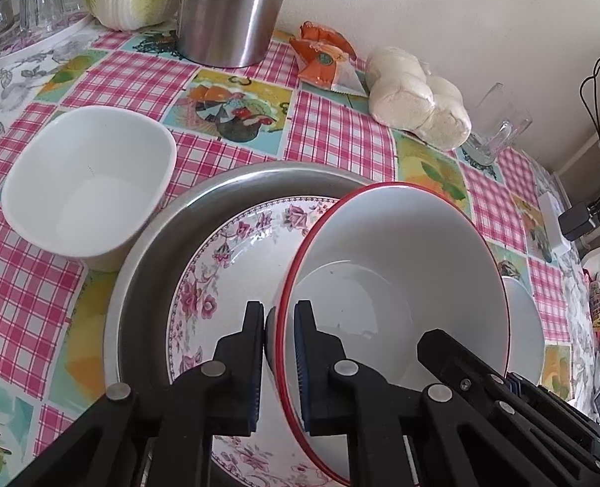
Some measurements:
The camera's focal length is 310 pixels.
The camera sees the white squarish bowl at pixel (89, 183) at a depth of 19.9 cm.
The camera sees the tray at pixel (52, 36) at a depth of 24.3 cm.
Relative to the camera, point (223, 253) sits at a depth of 16.6 cm.
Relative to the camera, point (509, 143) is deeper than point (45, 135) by 23.2 cm.
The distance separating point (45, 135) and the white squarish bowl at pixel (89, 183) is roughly 6.2 cm.
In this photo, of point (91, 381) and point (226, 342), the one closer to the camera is point (226, 342).
